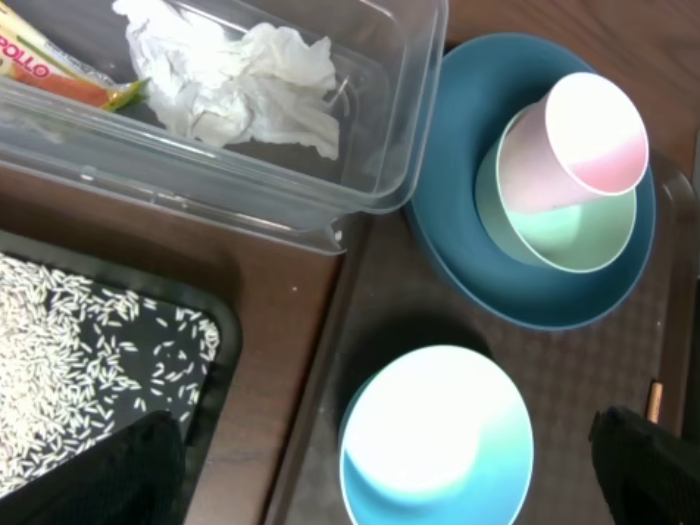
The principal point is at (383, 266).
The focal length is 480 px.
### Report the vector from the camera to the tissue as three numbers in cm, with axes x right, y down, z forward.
(-8.3, -9.8, 26.6)

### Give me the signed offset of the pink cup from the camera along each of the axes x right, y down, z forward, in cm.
(12.3, -7.5, 30.7)

